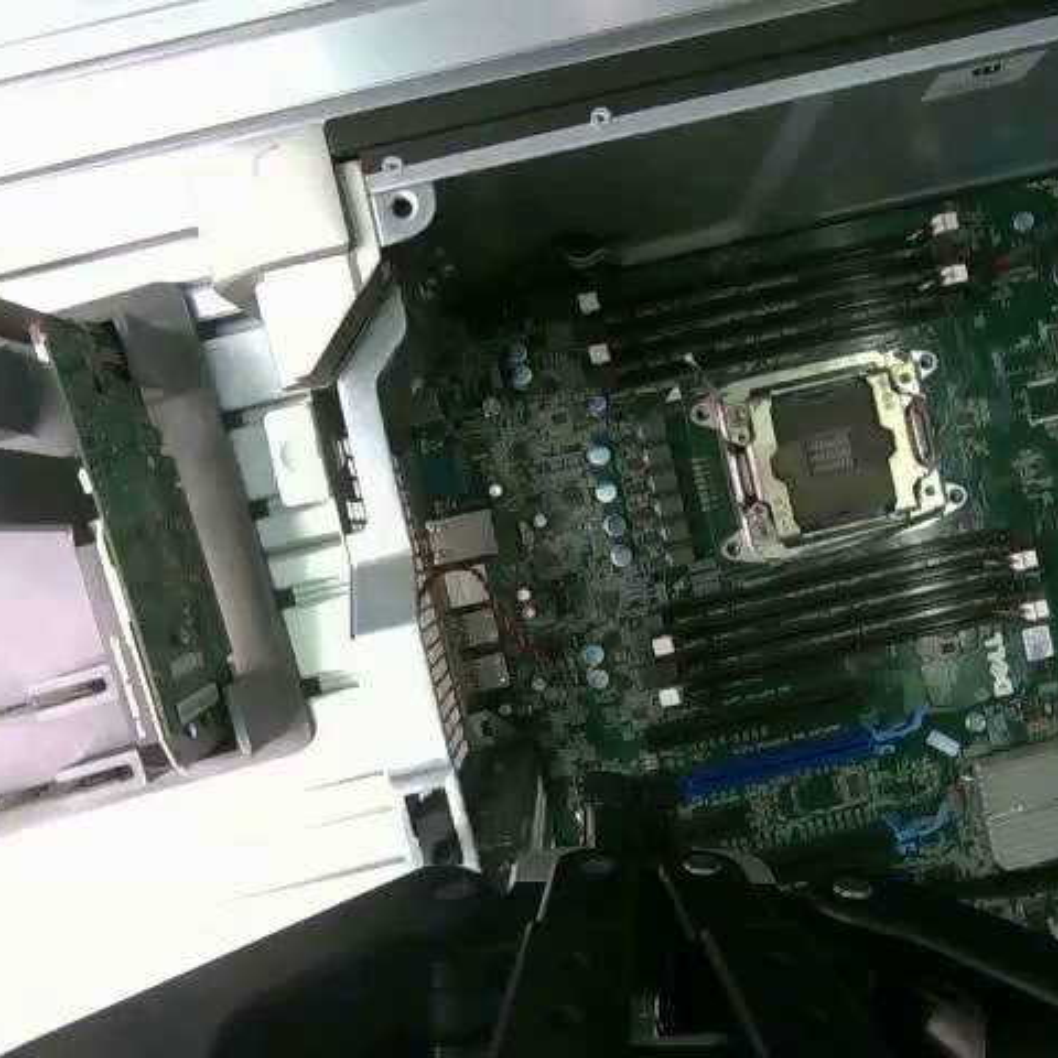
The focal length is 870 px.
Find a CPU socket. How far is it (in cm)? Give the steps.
Position in the image: (829, 441)
Edges: (729, 477), (931, 432)
Apparent size = sqrt((931 - 729)^2 + (477 - 432)^2) = 207 px
Actual size ≈ 8.5 cm
Depth = focal length * actual size / apparent size = 870 * 8.5 / 207 = 35.7 cm
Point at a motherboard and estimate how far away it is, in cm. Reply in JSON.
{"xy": [803, 519], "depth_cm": 35.2}
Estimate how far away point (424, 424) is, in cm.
34.3
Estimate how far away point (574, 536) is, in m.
0.354
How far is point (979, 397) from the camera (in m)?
0.355
